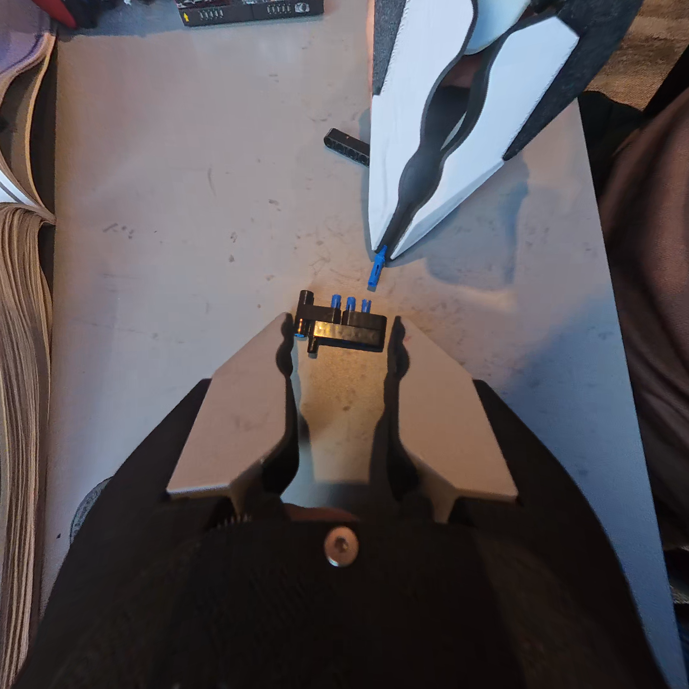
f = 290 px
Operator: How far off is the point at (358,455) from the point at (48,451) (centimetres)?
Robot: 14.8 centimetres
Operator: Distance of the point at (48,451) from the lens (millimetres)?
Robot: 139 millimetres
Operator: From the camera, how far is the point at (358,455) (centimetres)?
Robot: 14.0 centimetres
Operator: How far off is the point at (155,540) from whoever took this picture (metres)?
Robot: 0.054 metres
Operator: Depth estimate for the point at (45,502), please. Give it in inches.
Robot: 5.3 inches
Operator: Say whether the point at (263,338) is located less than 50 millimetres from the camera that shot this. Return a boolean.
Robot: False
